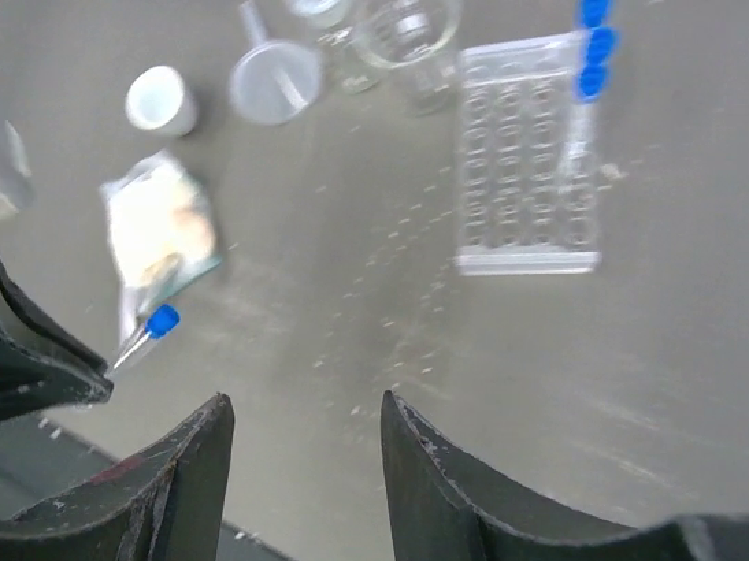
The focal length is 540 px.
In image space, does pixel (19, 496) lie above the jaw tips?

no

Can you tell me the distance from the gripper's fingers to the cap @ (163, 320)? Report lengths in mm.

148 mm

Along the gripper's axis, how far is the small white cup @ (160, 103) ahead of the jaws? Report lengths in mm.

305 mm

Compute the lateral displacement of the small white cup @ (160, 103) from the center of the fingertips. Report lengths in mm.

114 mm to the left

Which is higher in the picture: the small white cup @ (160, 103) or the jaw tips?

the small white cup @ (160, 103)

